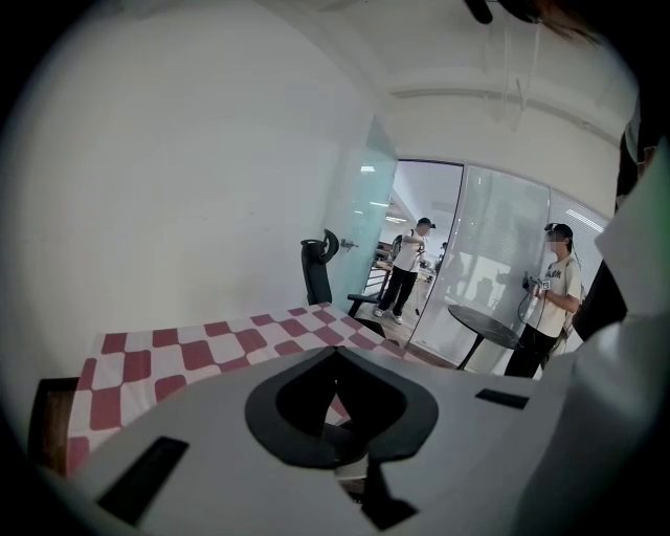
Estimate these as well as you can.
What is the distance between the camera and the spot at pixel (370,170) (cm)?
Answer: 144.7cm.
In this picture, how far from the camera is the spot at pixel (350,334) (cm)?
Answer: 50.9cm.
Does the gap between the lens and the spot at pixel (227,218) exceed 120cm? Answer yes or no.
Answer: No.
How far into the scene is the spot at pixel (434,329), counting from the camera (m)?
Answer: 1.733m.
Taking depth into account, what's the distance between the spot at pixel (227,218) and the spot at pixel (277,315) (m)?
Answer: 0.640m.
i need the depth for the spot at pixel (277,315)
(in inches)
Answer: 20.0in.
